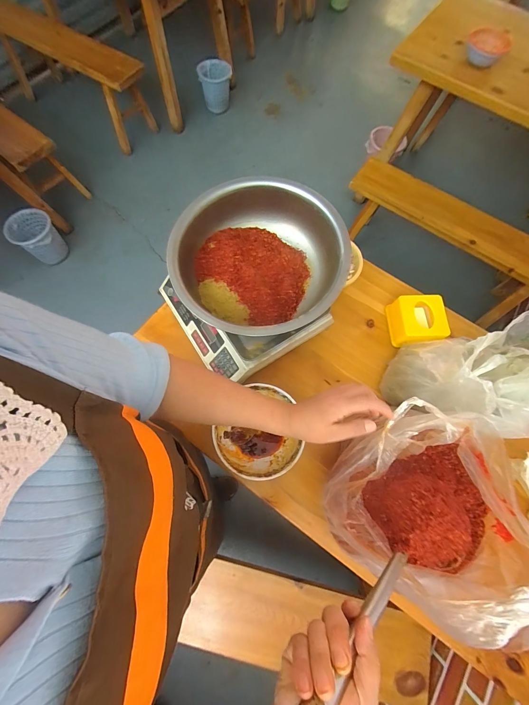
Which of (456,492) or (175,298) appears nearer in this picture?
(456,492)

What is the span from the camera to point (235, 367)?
66.1 centimetres

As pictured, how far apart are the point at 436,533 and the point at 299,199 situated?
2.103 ft

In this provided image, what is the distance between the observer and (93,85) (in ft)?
4.995

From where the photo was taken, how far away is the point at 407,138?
4.936ft

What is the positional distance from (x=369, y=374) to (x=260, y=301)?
13.68 inches

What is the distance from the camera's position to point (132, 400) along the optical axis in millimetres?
323

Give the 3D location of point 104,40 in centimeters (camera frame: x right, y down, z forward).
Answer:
(-98.8, -193.3, 178.4)

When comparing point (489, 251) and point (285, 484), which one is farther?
point (489, 251)

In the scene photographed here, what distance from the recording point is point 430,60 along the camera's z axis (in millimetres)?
1182

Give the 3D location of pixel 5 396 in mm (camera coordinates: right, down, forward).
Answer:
(-159, 27, 177)

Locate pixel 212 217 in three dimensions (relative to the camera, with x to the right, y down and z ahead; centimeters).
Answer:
(-11.7, -30.7, 65.3)

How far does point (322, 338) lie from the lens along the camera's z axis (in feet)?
2.487

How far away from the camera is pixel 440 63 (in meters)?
1.180

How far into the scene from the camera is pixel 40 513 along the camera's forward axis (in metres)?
0.180

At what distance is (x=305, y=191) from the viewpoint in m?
0.601

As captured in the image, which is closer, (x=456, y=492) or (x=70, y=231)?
(x=456, y=492)

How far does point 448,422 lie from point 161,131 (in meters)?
2.177

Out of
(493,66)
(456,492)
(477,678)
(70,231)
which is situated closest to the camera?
(456,492)

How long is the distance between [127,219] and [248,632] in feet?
6.355

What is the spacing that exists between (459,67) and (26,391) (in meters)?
1.731

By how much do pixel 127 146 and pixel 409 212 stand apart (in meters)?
1.651

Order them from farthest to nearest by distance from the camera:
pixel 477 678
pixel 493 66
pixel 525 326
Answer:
1. pixel 493 66
2. pixel 477 678
3. pixel 525 326
